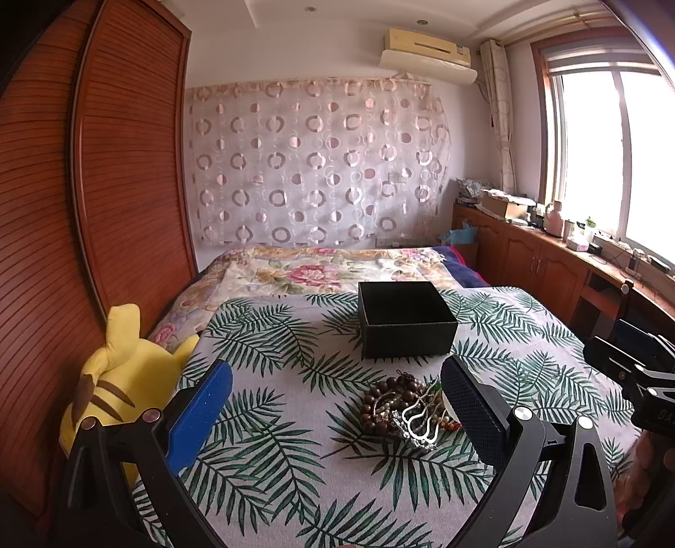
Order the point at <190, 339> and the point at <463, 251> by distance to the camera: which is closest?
the point at <190, 339>
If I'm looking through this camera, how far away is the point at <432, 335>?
~33 centimeters
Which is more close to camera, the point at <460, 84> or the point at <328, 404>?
the point at <328, 404>
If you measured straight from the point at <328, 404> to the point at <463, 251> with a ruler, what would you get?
~195 centimeters
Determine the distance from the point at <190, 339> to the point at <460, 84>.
~279 centimeters
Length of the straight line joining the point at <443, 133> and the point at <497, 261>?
~123 centimeters
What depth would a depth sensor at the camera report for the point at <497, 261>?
~167 centimeters
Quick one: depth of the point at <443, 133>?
~189 centimeters
